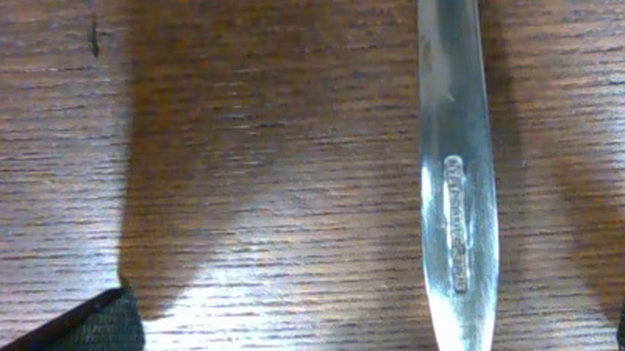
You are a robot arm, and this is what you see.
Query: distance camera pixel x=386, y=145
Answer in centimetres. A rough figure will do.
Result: 8 cm
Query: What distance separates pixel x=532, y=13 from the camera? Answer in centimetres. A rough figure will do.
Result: 6 cm
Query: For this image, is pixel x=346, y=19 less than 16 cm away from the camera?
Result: yep
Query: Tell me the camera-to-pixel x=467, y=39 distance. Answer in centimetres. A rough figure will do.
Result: 7 cm
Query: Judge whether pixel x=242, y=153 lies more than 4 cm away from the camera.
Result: yep
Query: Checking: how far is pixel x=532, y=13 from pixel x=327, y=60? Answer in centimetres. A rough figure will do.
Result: 3 cm
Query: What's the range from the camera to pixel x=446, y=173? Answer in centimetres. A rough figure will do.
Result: 8 cm
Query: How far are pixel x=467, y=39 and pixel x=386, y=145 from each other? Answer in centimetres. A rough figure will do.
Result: 2 cm
